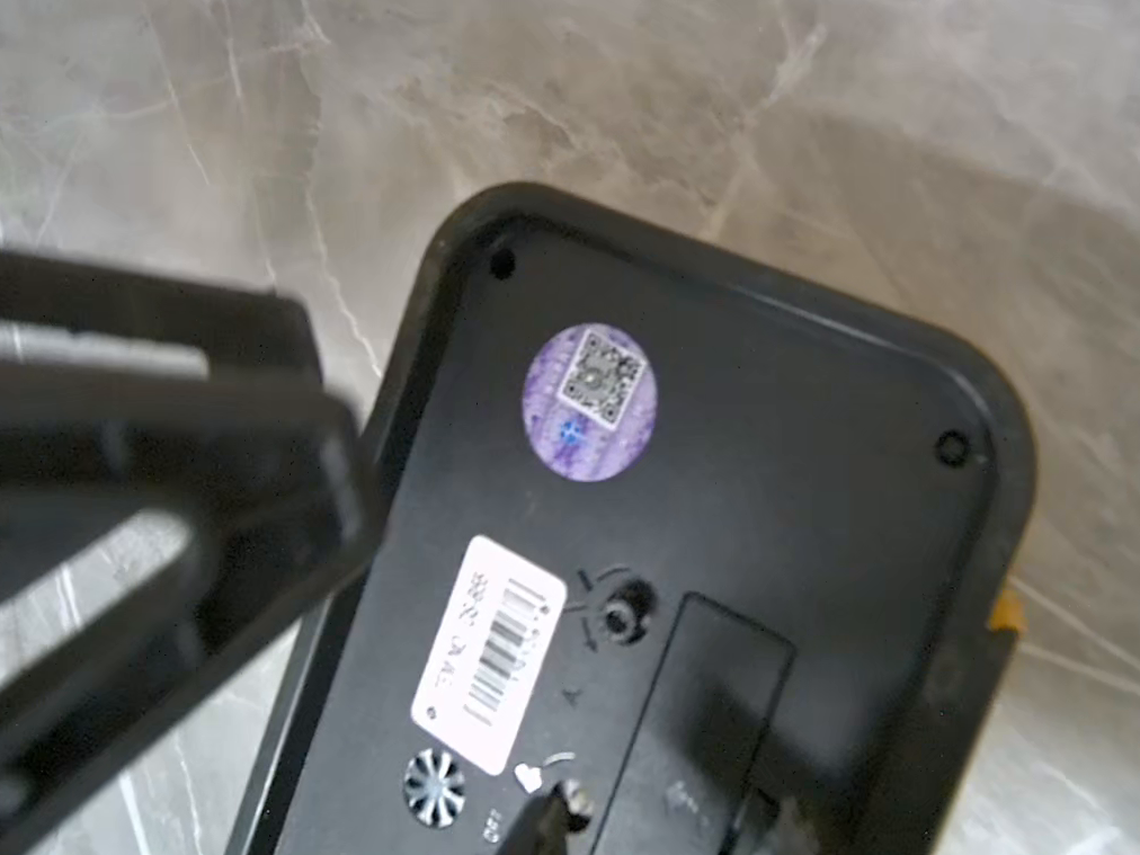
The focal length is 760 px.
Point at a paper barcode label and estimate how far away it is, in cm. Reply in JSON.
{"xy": [500, 614], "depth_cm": 12.4}
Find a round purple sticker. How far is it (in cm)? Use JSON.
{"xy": [590, 379], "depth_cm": 12.0}
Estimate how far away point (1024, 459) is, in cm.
9.6
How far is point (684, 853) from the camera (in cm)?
11.2
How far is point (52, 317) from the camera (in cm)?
9.9
